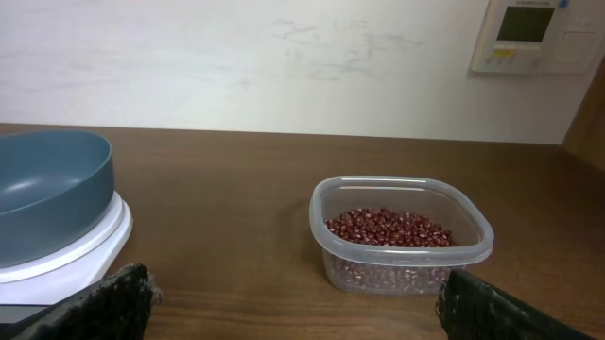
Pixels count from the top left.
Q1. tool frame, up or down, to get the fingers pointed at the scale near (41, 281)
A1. down

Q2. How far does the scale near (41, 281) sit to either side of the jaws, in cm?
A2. left 22.5

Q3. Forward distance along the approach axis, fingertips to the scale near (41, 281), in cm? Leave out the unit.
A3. 12.6

